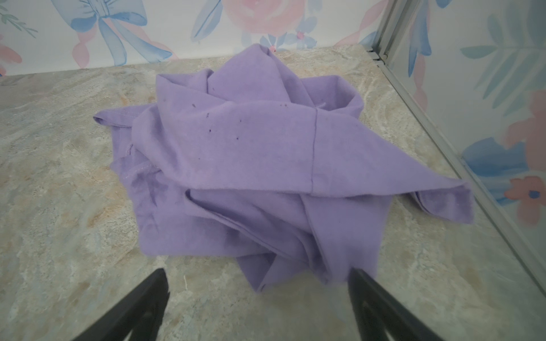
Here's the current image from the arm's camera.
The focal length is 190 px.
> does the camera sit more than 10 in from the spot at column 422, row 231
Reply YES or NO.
NO
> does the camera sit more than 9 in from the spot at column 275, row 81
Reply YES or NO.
NO
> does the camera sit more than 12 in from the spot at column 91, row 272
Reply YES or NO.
NO
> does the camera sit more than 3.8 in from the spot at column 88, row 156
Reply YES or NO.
YES
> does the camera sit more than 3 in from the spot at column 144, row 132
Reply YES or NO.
YES
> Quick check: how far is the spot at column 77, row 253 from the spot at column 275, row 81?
23.3 cm
